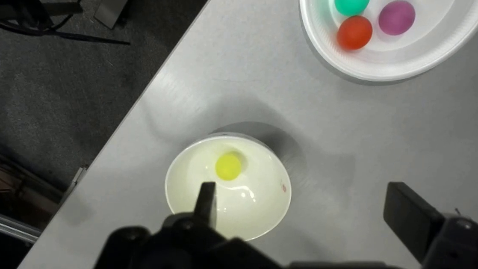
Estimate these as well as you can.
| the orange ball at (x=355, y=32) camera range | 15 in |
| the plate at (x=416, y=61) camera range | 16 in |
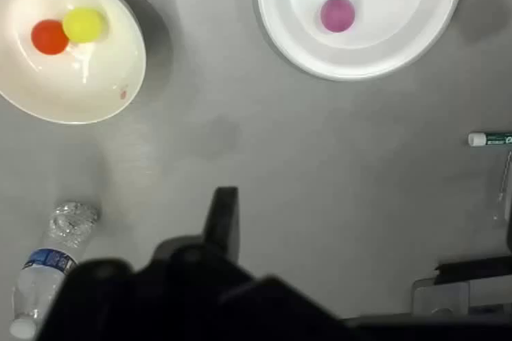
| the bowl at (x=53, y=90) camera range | 23 in |
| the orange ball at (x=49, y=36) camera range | 22 in |
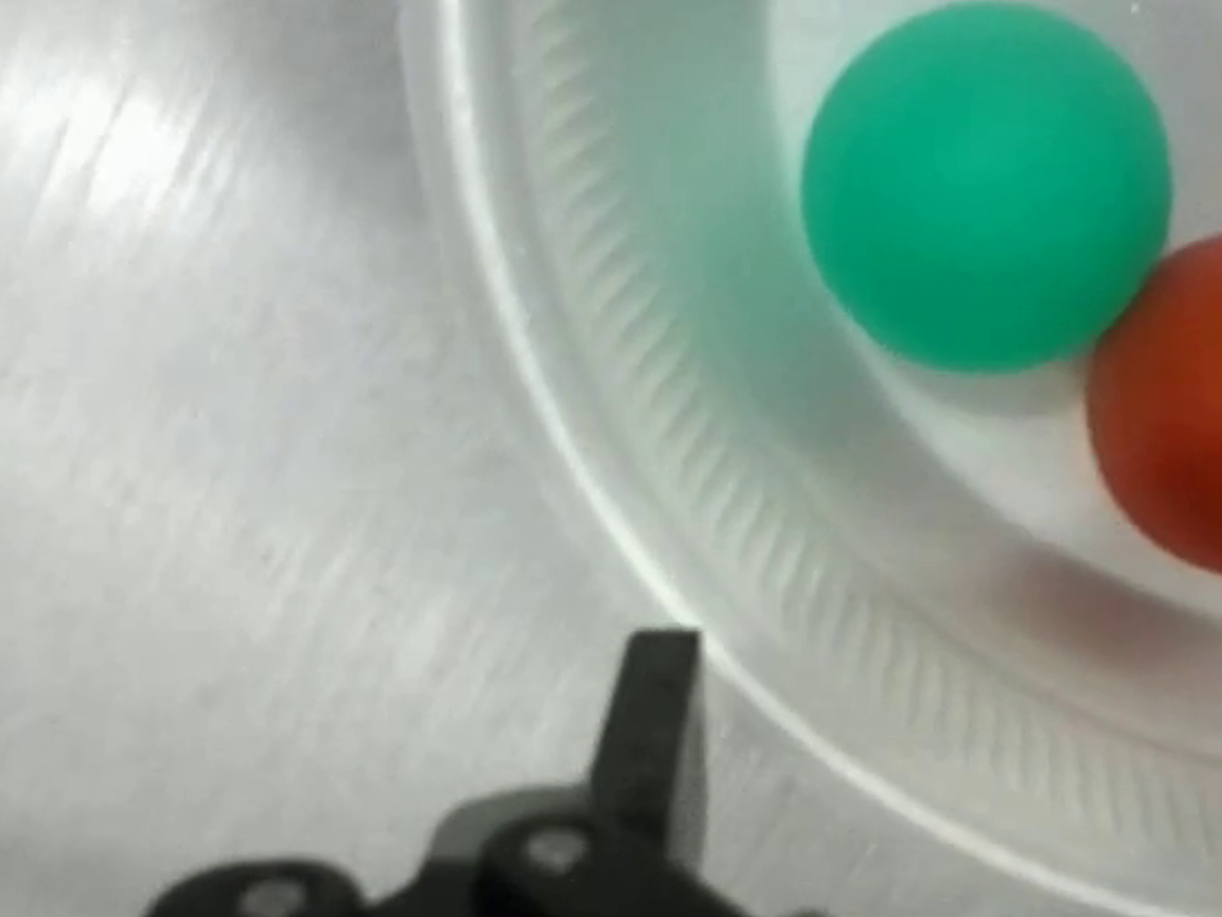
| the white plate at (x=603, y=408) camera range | 7 in |
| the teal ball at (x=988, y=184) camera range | 7 in |
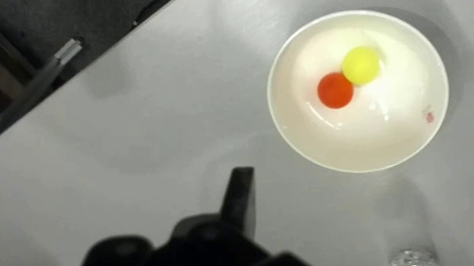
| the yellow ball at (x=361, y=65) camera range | 19 in |
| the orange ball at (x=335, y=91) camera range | 20 in |
